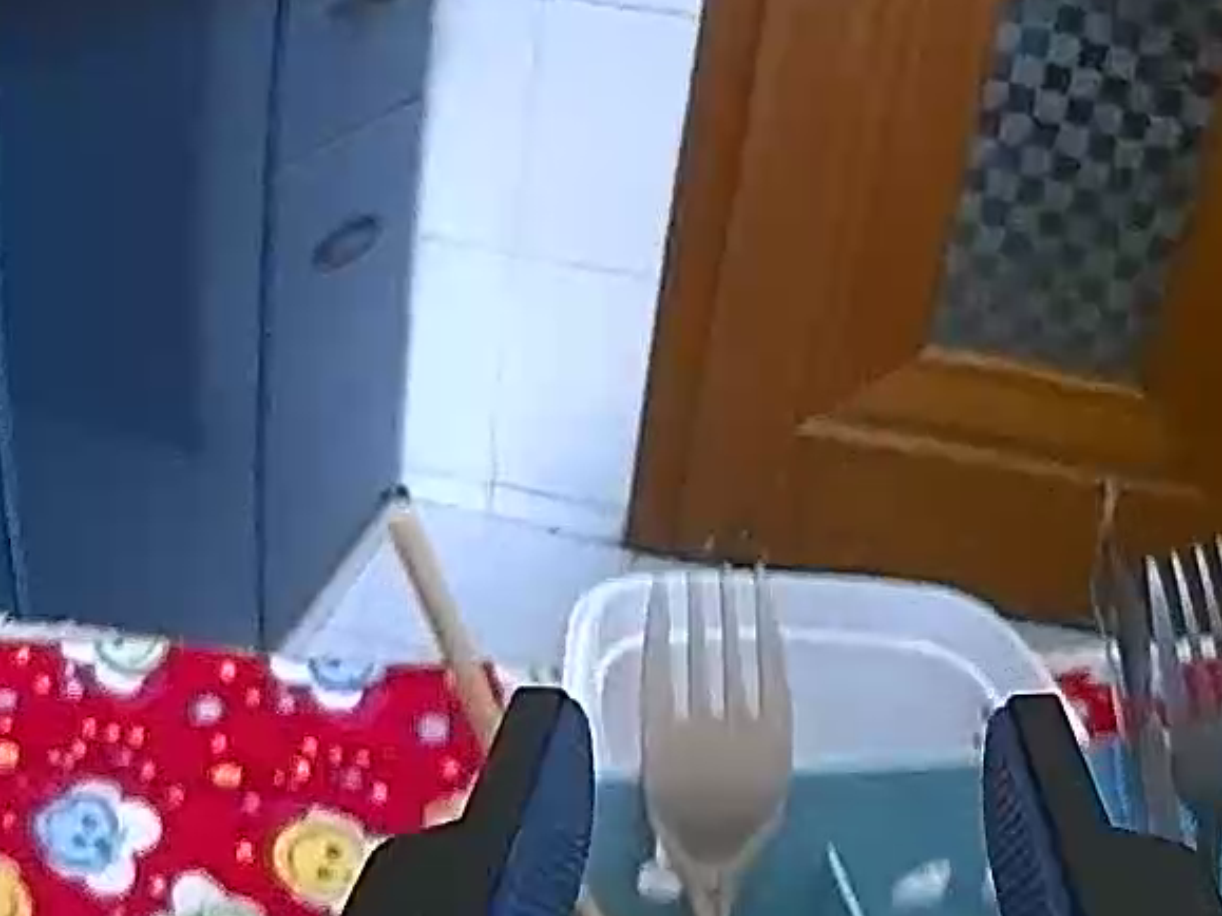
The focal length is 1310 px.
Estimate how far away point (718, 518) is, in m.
1.54
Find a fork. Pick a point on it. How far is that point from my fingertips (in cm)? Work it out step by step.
Where the fingertips would meet: at (796, 728), depth ≈ 13.1 cm
Fork: at (714, 718), depth ≈ 20.9 cm
Forward = object depth - fingertip depth = 20.9 - 13.1 = 7.8 cm
Right of the fingertips ≈ -1.4 cm
Down from the fingertips ≈ 1.9 cm
Straight-line distance = √(forward² + right² + down²) = √(7.8² + (-1.4)² + 1.9²) = 8.1 cm
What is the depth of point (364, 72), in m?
1.17
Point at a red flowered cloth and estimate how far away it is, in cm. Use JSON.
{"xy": [81, 824], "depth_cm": 32.4}
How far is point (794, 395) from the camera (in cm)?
147.1
